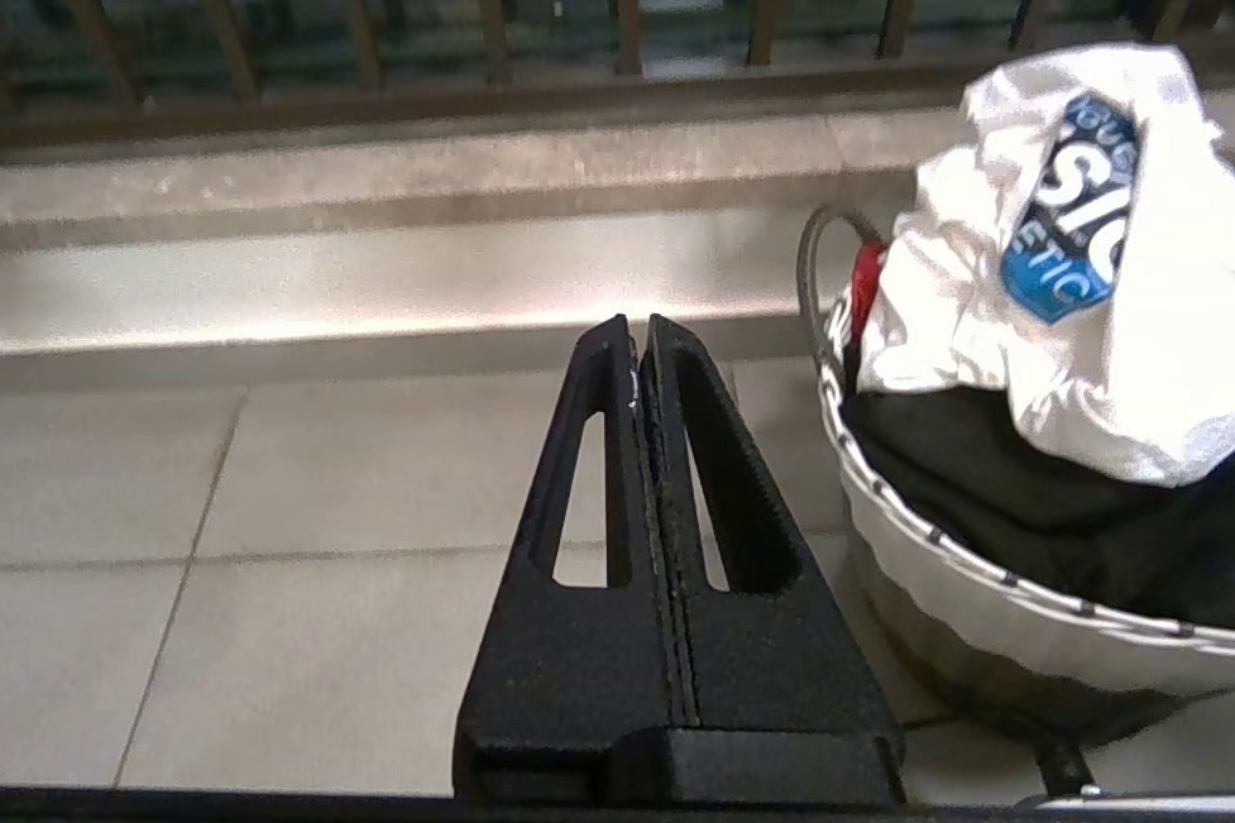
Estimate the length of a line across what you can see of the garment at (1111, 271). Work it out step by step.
Physical size ≈ 25.7 cm
Edges: (1049, 453), (1184, 62)
Apparent size = √((1184 − 1049)² + (453 − 62)²) = 414 px
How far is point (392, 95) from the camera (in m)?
0.822
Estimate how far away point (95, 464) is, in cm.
95.6
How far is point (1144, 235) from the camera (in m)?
0.458
